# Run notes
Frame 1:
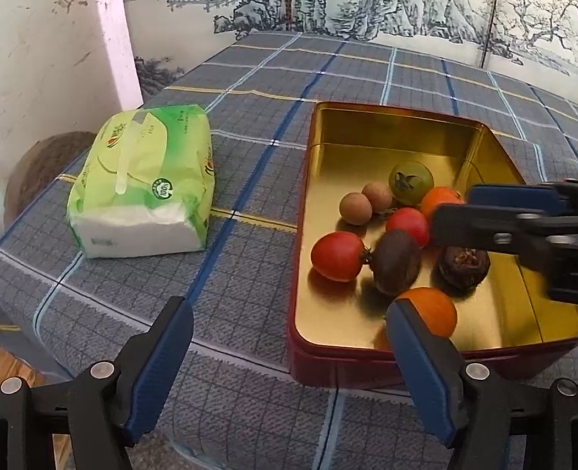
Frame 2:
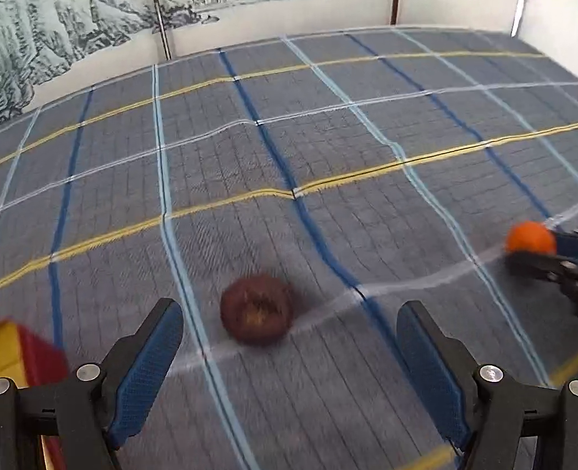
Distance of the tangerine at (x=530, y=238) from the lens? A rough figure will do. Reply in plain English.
Estimated at 191 millimeters.

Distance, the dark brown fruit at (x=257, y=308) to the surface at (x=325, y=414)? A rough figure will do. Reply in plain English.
They're about 71 millimeters apart.

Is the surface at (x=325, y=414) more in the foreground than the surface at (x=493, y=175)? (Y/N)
Y

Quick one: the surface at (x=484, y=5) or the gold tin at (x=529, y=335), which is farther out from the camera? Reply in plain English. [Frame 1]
The surface at (x=484, y=5) is further.

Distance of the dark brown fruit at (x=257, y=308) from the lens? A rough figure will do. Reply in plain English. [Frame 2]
I'd estimate 180 millimeters.

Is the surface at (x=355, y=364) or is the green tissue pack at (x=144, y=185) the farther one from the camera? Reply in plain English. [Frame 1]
The green tissue pack at (x=144, y=185).

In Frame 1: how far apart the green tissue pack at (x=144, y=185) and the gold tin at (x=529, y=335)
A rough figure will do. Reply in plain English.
I get 287 millimeters.

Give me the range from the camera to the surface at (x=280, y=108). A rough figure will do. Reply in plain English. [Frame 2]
343 millimeters, roughly.

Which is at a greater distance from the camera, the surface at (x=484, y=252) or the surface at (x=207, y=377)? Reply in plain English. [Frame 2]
Looks like the surface at (x=484, y=252).

